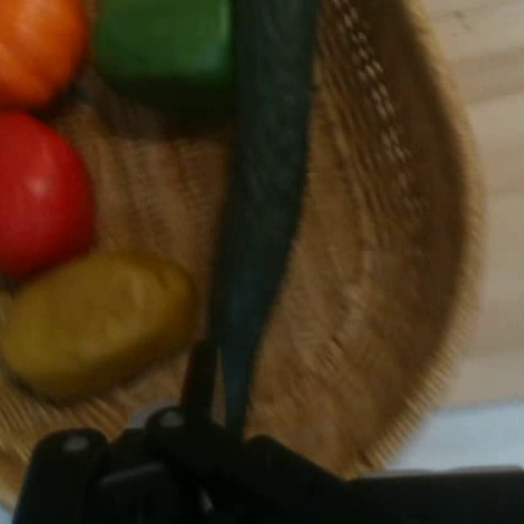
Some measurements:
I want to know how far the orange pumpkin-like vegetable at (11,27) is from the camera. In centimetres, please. I'd say 34.6 cm.
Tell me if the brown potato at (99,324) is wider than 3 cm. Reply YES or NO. YES
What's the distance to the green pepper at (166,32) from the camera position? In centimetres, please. It's 33.5 cm away.
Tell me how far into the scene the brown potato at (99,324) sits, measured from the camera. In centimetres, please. I'd say 32.9 cm.
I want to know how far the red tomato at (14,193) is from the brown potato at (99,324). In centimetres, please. My estimate is 7.0 cm.
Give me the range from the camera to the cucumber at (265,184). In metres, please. Estimated at 0.317 m.
